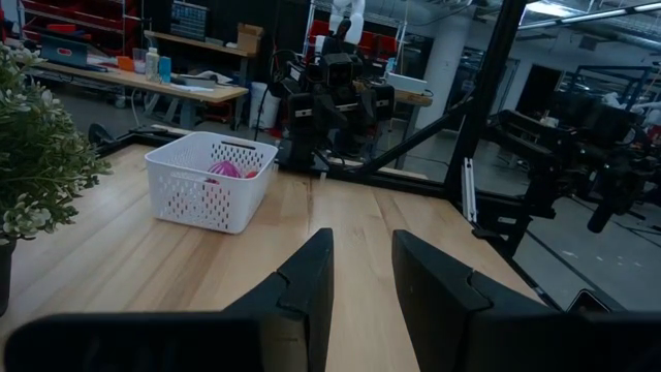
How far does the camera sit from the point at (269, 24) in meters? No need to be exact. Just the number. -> 4.0
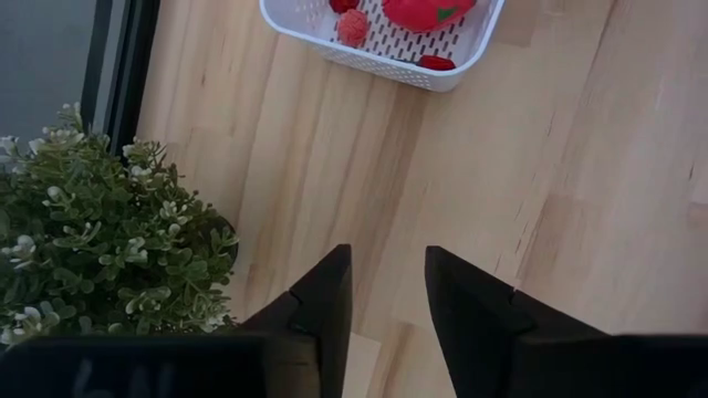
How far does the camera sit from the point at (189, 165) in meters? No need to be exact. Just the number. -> 0.3
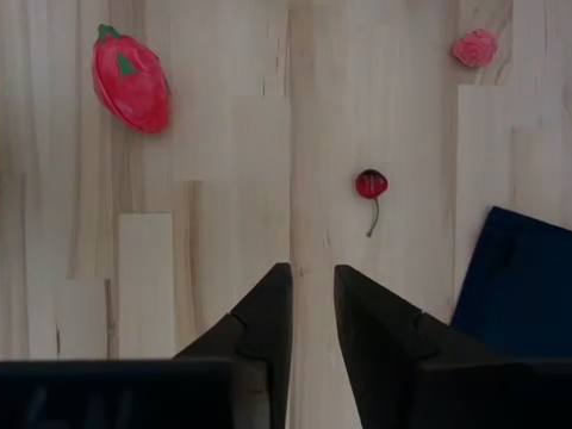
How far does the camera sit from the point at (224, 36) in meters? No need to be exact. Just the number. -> 0.3
